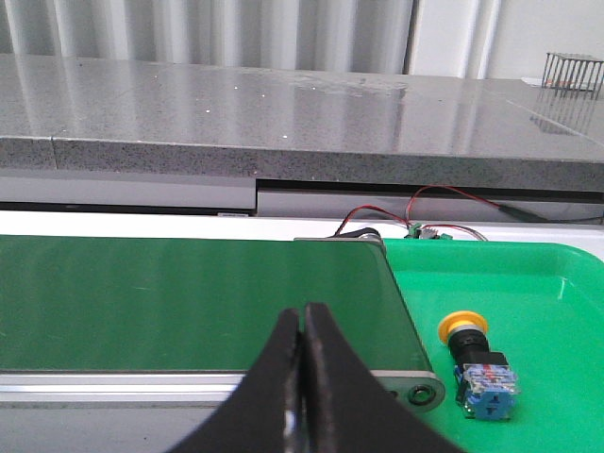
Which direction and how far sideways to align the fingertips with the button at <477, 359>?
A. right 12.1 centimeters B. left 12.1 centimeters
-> A
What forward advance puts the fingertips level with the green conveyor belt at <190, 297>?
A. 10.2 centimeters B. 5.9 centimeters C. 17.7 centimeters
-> C
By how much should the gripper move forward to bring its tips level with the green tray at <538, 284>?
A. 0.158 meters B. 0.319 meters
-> B
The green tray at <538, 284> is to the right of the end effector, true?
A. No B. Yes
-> B
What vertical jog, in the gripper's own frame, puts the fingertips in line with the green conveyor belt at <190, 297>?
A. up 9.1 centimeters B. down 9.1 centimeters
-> B
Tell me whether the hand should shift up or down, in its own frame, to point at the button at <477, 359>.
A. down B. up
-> A
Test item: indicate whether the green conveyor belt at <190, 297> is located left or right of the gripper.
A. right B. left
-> B
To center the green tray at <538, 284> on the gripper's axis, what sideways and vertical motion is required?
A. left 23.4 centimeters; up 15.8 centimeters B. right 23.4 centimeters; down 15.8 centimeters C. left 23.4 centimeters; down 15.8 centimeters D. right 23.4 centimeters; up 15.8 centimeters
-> B
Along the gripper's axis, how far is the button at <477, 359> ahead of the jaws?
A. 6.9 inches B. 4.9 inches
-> A
